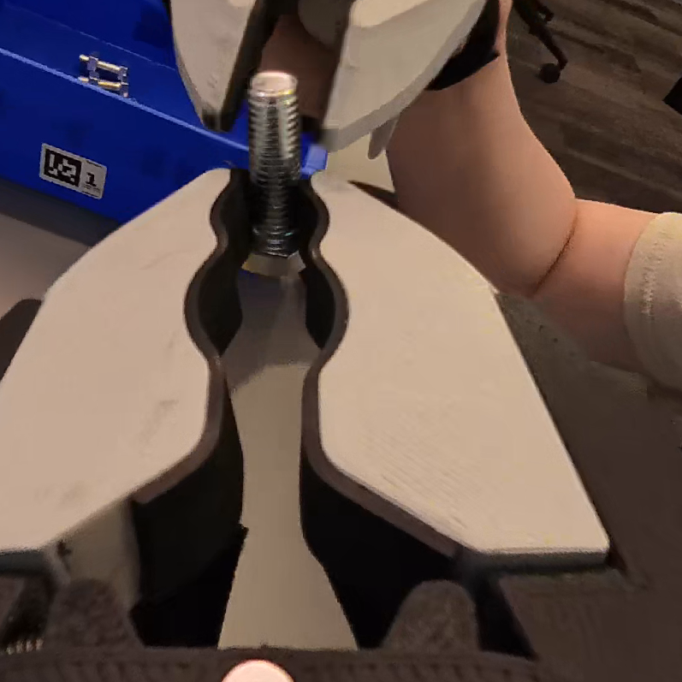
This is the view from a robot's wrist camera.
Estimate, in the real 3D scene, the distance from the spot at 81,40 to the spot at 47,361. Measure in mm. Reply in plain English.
The distance from the spot at 81,40 to the spot at 47,361 is 522 mm.
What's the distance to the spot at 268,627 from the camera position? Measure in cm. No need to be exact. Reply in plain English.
In this image, the depth of the spot at 268,627 is roughly 33 cm.
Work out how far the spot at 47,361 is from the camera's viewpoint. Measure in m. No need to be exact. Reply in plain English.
The range from the camera to the spot at 47,361 is 0.08 m.
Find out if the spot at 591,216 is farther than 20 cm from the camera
yes
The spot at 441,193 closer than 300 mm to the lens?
no
